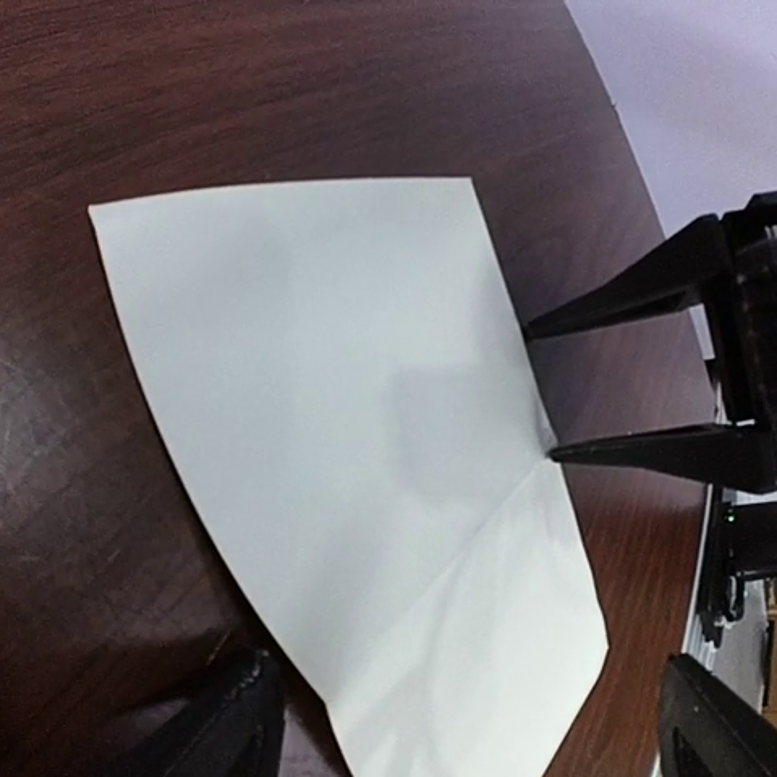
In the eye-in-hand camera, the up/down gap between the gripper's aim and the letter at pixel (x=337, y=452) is 2.6 centimeters up.
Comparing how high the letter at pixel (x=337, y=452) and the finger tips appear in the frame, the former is higher.
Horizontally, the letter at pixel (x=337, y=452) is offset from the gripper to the left.
